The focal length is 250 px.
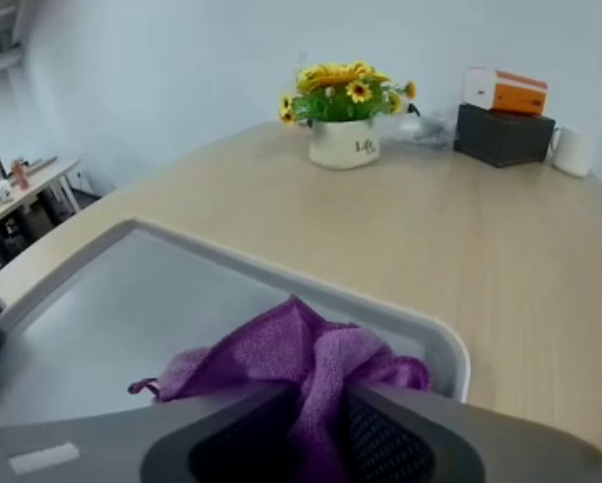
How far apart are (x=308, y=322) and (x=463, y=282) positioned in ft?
0.524

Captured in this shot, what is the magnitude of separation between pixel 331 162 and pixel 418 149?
0.211 m

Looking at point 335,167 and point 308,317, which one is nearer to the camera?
point 308,317

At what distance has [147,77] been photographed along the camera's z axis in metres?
1.070

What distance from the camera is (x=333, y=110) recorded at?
0.383m

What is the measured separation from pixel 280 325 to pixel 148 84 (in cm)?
152.1

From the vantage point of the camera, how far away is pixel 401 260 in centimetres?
22.0

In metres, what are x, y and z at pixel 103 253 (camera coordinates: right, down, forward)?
(-0.242, 0.012, 0.267)

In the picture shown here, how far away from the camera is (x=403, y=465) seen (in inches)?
2.13

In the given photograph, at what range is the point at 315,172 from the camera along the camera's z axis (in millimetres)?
418

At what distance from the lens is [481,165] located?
39.3 cm

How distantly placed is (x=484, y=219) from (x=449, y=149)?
0.288 meters

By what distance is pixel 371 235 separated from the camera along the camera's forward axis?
0.257m

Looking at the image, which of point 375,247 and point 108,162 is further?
point 108,162

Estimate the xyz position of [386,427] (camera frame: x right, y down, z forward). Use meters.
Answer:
(0.026, 0.057, 0.063)

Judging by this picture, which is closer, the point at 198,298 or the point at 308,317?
the point at 308,317

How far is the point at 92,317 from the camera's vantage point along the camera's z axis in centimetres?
18.9

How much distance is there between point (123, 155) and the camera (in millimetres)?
1635

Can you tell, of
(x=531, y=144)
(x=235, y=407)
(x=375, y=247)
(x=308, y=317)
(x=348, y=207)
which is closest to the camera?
(x=235, y=407)

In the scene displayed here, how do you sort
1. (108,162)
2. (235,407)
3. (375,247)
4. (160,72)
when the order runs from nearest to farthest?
1. (235,407)
2. (375,247)
3. (160,72)
4. (108,162)

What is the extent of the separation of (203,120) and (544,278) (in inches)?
49.29

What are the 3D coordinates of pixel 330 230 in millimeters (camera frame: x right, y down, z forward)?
(32, -12, 274)

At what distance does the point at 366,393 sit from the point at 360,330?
0.092 feet
